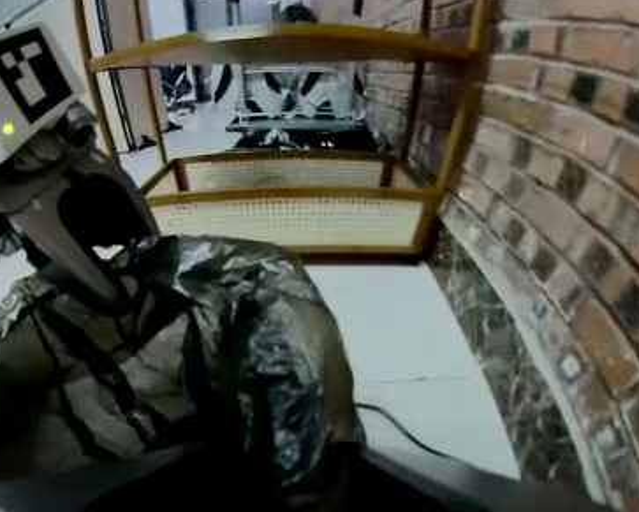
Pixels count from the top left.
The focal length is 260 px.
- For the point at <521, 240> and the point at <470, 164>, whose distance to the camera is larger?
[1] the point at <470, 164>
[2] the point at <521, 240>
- [1]
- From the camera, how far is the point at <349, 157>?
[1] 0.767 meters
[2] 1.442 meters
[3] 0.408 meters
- [1]
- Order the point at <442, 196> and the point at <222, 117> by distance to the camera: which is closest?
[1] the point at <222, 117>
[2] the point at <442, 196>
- [2]
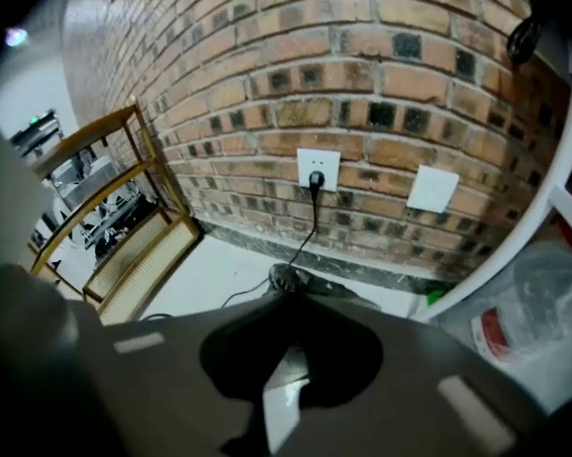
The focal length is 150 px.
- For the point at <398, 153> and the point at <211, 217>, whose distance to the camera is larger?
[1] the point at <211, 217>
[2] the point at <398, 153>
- [1]
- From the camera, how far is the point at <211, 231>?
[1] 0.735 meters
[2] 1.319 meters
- [1]
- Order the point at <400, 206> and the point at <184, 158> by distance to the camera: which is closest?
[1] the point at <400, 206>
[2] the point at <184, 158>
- [1]
